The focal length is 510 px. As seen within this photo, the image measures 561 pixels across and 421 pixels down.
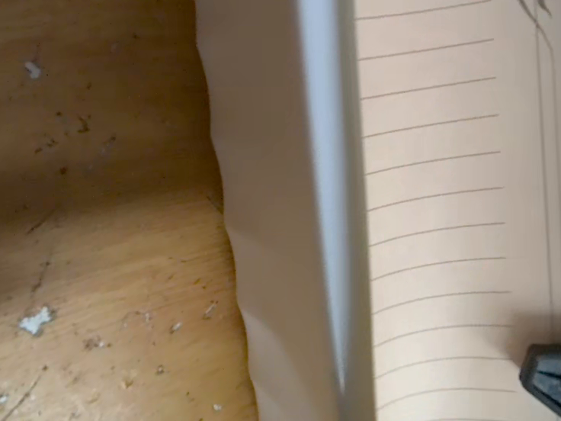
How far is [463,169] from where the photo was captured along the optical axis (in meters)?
0.176

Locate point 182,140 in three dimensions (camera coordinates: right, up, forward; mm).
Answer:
(-27, 18, 139)

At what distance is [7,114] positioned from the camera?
0.112 metres

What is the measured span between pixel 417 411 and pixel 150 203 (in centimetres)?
12.8

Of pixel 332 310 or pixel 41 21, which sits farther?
pixel 41 21

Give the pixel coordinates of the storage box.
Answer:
(297, 102)

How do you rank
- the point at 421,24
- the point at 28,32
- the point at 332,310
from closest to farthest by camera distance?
the point at 332,310 → the point at 28,32 → the point at 421,24

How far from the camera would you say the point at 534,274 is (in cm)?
18.3

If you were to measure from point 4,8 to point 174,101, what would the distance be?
0.044 meters

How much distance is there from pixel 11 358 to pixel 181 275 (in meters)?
0.048

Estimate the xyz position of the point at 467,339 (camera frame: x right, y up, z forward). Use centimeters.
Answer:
(6.8, -4.4, 19.1)

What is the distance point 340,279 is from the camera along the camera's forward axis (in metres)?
0.089

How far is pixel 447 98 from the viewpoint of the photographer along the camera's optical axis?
0.558 feet

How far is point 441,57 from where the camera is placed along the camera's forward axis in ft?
0.547

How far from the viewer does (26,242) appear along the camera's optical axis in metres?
0.119

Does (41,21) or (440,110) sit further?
(440,110)

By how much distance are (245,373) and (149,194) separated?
0.066 metres

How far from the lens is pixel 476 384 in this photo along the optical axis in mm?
194
